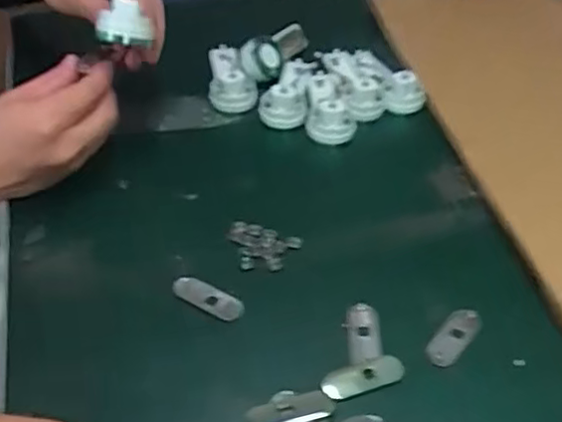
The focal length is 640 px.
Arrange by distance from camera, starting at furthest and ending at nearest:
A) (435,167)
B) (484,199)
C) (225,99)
1. (225,99)
2. (435,167)
3. (484,199)

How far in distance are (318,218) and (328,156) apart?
7.4 centimetres

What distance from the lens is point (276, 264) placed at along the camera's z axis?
1.475 ft

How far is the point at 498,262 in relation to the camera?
1.492 feet

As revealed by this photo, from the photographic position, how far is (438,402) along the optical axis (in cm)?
37.4

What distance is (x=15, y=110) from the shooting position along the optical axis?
1.495 feet

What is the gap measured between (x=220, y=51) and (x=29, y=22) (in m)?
0.18

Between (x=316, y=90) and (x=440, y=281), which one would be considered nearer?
(x=440, y=281)

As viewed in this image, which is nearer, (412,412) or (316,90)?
(412,412)

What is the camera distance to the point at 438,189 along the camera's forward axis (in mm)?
518

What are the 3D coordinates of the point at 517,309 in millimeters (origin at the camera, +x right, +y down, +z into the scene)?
(159, 65, 421)

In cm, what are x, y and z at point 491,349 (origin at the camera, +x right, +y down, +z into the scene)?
(13.3, 8.8, 39.7)

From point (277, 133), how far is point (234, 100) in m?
0.06

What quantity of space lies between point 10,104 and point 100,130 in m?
0.06

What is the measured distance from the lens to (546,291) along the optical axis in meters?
0.42

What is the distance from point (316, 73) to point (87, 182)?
248 millimetres

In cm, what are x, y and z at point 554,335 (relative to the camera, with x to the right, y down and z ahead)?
(17.6, 8.0, 40.2)

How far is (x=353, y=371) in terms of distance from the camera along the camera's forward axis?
383 mm

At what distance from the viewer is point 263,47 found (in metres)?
0.62

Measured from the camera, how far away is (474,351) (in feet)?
1.30

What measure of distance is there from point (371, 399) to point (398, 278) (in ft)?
0.33

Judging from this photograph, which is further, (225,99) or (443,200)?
(225,99)

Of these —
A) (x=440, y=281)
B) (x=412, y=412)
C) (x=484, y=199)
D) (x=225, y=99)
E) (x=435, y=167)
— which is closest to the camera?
(x=412, y=412)
